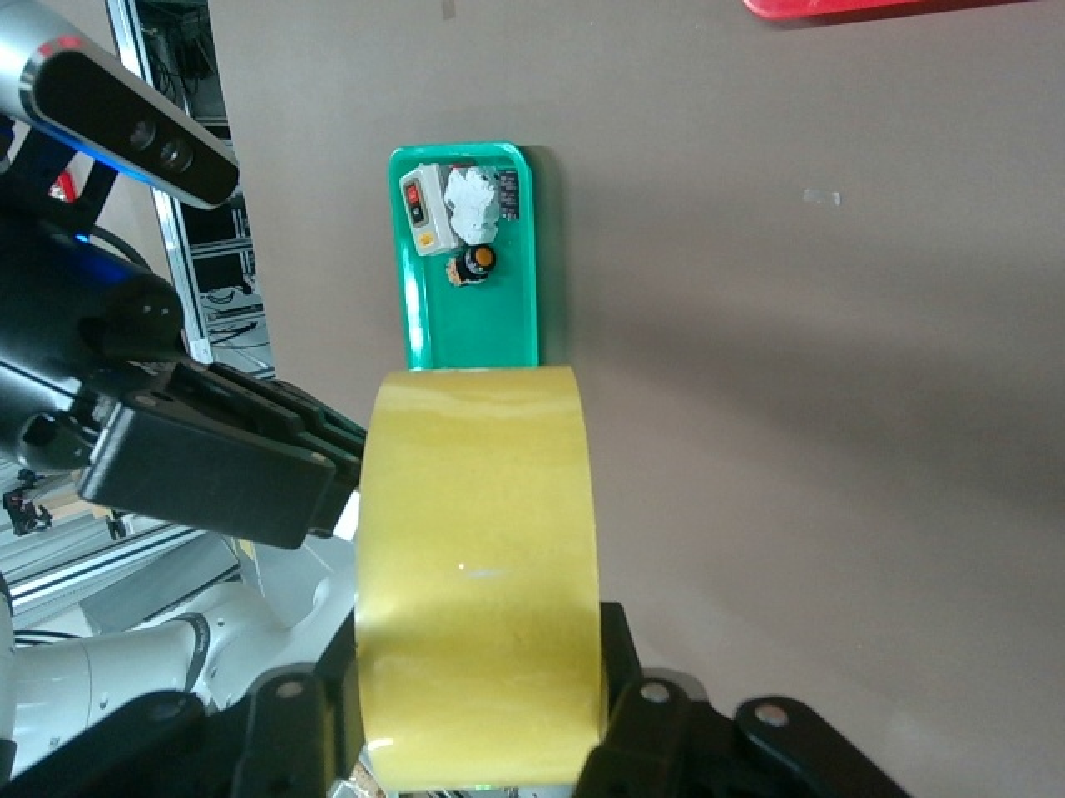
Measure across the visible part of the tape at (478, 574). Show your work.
Actual size: about 4.9 cm
Edge pixels: (358, 583), (596, 574)
Size in pixels = sqrt((596 - 358)^2 + (583 - 574)^2) = 238 px
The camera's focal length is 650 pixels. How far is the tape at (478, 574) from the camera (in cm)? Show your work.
Distance from the camera = focal length * actual size / size in pixels = 650 * 4.9 / 238 = 13.4 cm
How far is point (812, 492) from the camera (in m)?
0.558
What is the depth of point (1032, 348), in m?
0.414
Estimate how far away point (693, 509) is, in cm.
66.2
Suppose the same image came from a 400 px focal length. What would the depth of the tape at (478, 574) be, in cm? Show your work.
Distance from the camera = focal length * actual size / size in pixels = 400 * 4.9 / 238 = 8.2 cm
